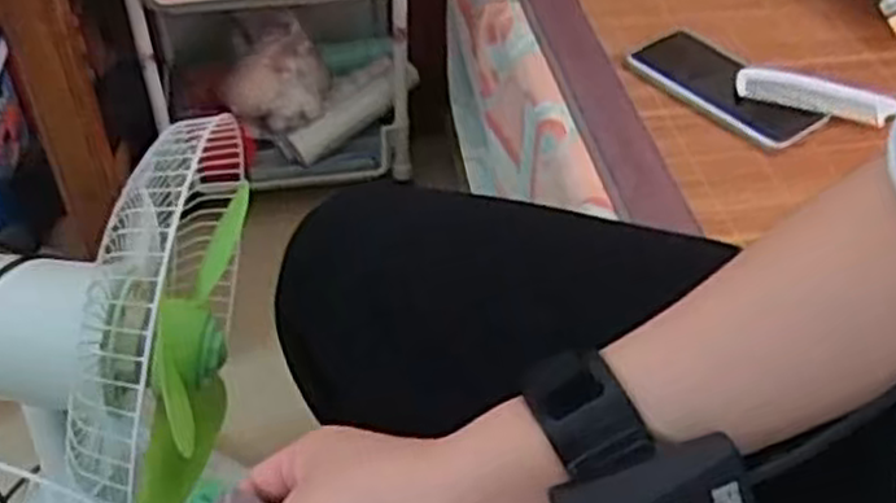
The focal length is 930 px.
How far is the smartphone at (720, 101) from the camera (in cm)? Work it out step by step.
Edge pixels: (647, 43), (804, 140)
Physical size parallel to the image plane ≈ 15.7 cm
Size in pixels = √((804 − 647)² + (140 − 43)²) = 185 px
Distance = focal length × physical size ÷ size in pixels = 930 × 15.7 ÷ 185 = 78.9 cm
